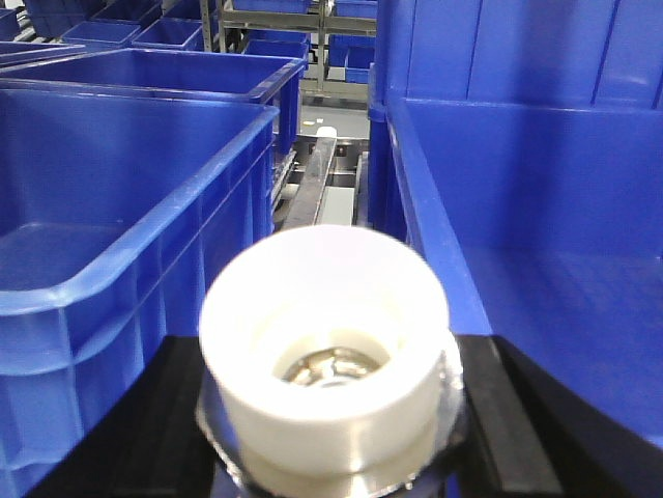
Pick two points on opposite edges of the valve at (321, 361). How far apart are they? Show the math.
Real size ≈ 4.8 cm
Edge pixels: (204, 361), (460, 361)
Apparent size = 460 - 204 = 256 px
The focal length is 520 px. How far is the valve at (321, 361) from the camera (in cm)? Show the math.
Distance from the camera = focal length × real size / apparent size = 520 × 4.8 / 256 = 9.8 cm
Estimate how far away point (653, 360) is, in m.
0.429
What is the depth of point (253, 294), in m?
0.100
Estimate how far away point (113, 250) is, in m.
0.230
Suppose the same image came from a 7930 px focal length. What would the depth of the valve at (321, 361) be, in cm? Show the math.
Distance from the camera = focal length × real size / apparent size = 7930 × 4.8 / 256 = 148.7 cm
